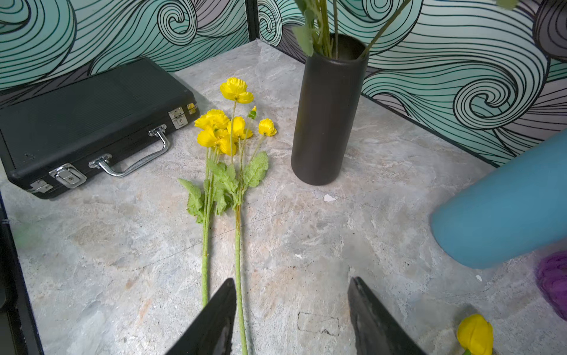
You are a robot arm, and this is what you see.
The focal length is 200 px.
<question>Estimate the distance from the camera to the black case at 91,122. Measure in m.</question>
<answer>0.352 m</answer>
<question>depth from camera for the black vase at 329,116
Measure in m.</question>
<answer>0.271 m</answer>
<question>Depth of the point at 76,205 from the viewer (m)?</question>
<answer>0.335 m</answer>
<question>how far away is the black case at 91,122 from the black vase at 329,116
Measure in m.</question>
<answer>0.414 m</answer>
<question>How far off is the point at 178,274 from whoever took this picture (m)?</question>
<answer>0.286 m</answer>
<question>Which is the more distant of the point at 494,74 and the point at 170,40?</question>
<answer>the point at 170,40</answer>
